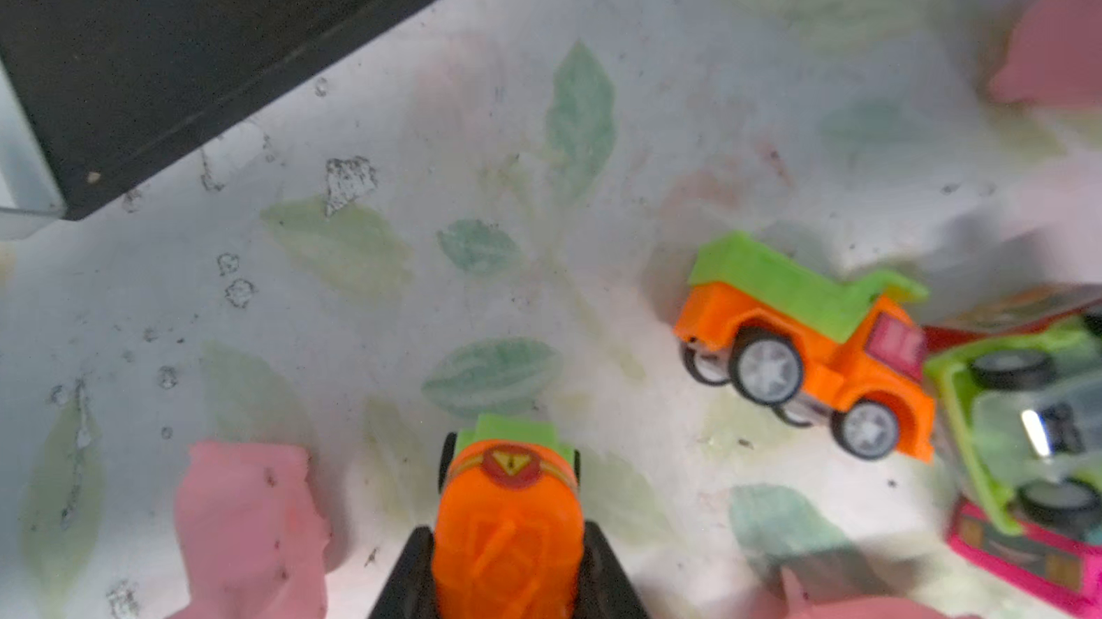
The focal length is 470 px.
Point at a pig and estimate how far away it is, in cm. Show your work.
Position in the image: (251, 527)
Opposite edges: (177, 535), (323, 560)
Size in the image = √((323 - 177)² + (560 - 535)²) = 148 px
True size ≈ 3.2 cm
Distance from the camera = focal length · true size / size in the image = 470 · 3.2 / 148 = 10.2 cm
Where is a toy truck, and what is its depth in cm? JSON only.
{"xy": [781, 333], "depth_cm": 9.2}
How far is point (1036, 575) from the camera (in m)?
0.095
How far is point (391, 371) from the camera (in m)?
0.125
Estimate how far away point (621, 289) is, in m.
0.118
